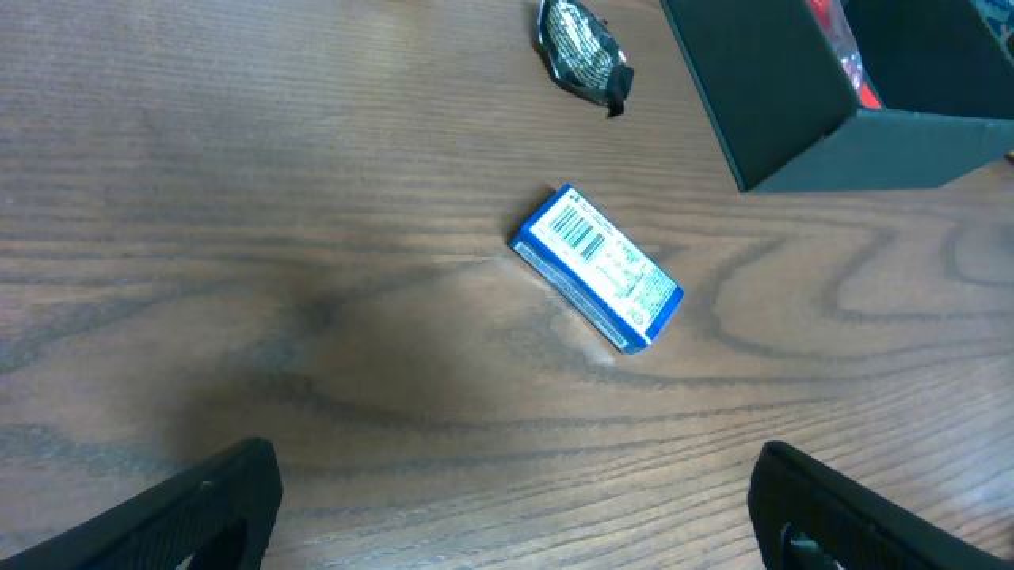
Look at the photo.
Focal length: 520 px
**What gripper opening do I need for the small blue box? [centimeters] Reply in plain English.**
A grasp on the small blue box requires a jaw opening of about 3.8 cm.

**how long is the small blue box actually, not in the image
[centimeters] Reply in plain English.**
The true length of the small blue box, not its pixel size, is 7.5 cm.

